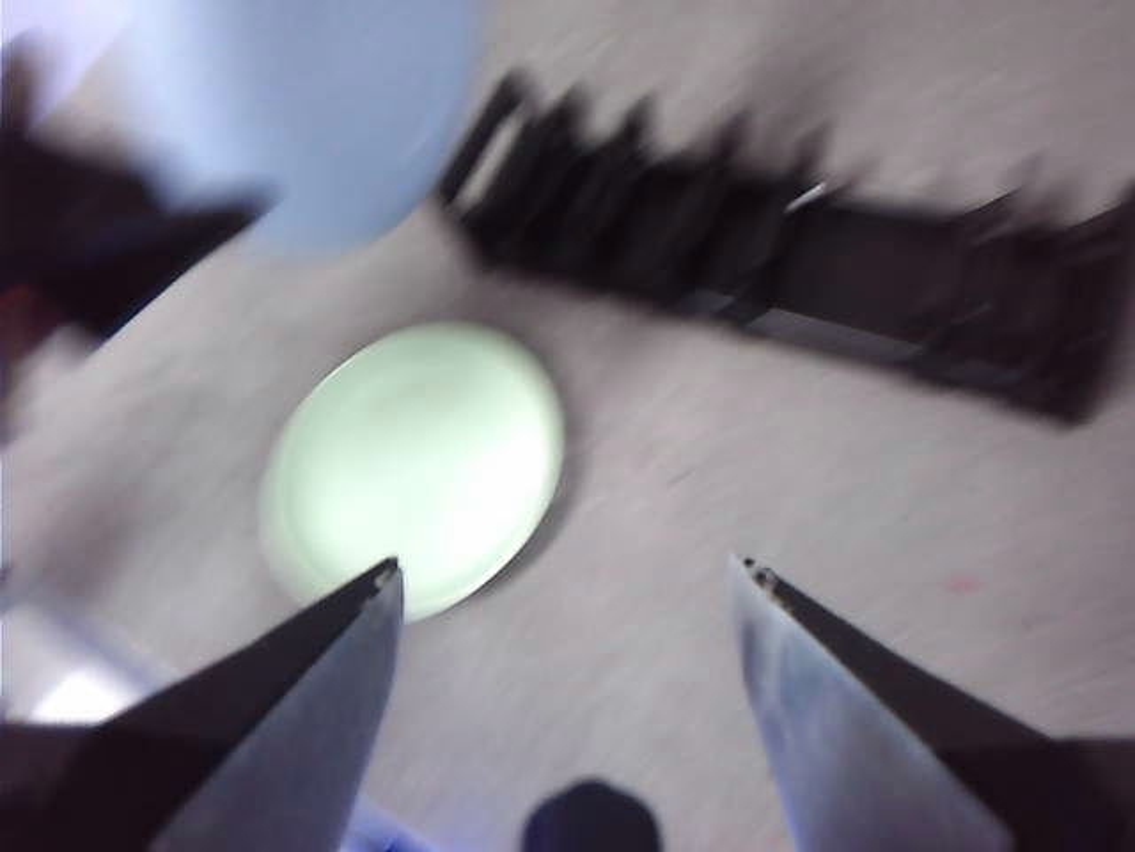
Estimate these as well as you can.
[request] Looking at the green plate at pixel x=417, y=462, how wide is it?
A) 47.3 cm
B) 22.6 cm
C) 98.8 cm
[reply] B
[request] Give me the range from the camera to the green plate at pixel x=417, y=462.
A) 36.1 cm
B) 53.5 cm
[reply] B
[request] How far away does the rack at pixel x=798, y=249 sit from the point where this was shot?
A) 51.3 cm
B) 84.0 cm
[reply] A
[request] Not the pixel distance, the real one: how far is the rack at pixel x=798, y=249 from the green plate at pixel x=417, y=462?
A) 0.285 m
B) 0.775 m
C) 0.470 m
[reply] A
